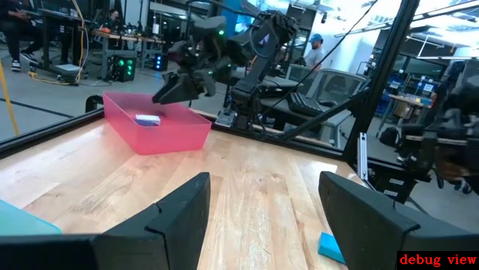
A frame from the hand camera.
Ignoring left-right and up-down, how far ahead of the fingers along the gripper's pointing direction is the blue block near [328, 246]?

18.2 centimetres

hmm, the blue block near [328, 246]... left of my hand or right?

Right

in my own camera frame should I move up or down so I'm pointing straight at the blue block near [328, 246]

Down

